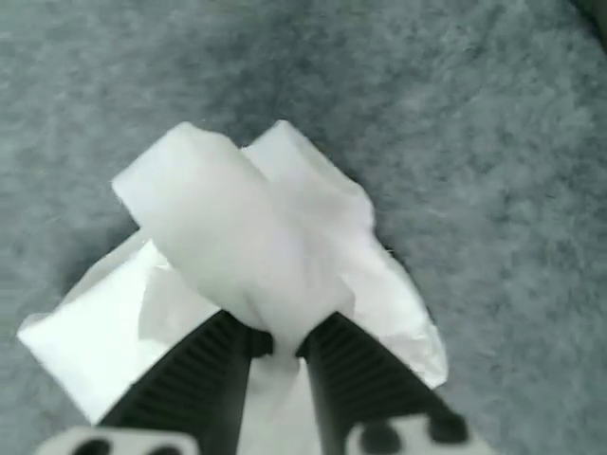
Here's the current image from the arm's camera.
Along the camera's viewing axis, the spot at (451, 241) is 0.193 metres out.
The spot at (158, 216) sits 0.118 metres from the camera.
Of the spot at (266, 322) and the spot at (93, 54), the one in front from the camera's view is the spot at (266, 322).
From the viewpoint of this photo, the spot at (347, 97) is 0.190 metres away.
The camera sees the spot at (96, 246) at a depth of 0.197 metres.
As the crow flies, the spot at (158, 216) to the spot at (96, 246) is 0.096 metres.
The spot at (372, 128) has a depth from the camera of 0.190 metres.
